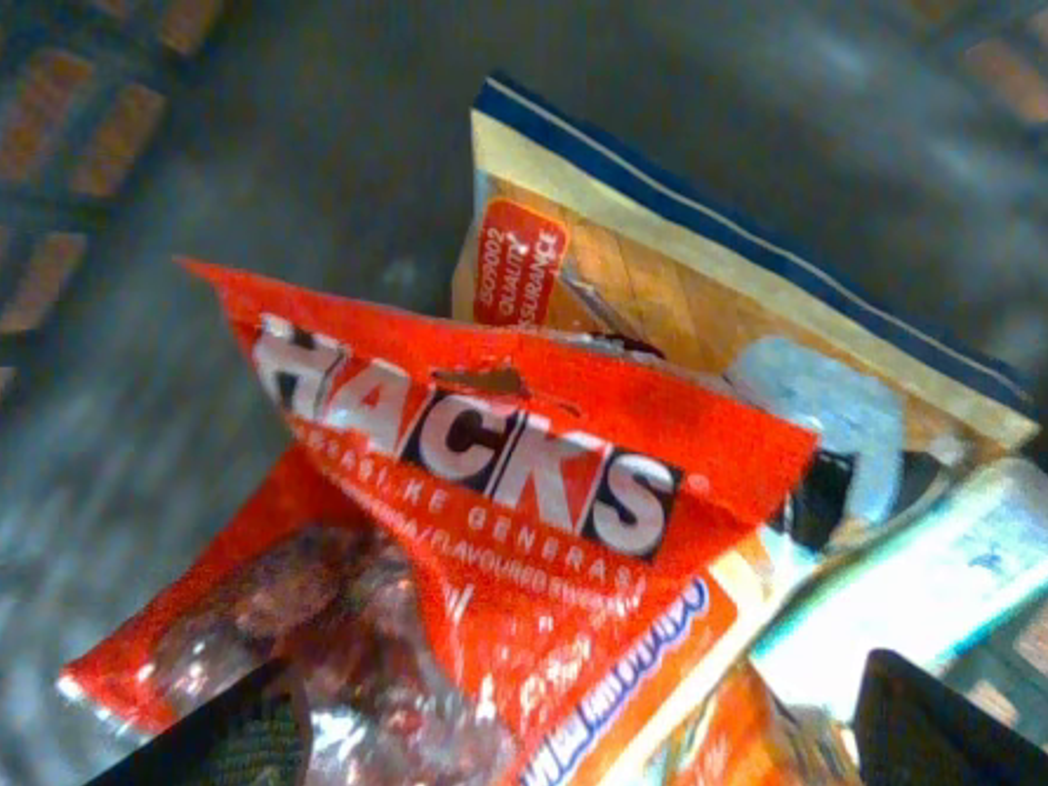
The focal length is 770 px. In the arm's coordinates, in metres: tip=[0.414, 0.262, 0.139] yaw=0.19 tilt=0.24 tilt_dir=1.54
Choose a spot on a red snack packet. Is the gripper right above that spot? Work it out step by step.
Red snack packet: at (564, 474)
Where the gripper would land: (568, 542)
Offset right in the picture ≈ -0.001 m
Offset up in the picture ≈ 0.012 m
Picture right, in the arm's axes = (cos(yaw), sin(yaw)) = (cos(0.19), sin(0.19)) = (0.982, 0.189)
Picture up, in the arm's axes = (-sin(yaw), cos(yaw)) = (-0.189, 0.982)
Move = offset right · picture right + offset up · picture up = -0.001 · (0.982, 0.189) + 0.012 · (-0.189, 0.982) = (-0.003, 0.012) m
New position = tip + move = (0.414, 0.262) + (-0.003, 0.012) = (0.411, 0.274) m
Distance to move = √((-0.003)² + 0.012²) = 0.012 m
Lined up (within 0.02 m)? 0.012 < 0.02, so yes
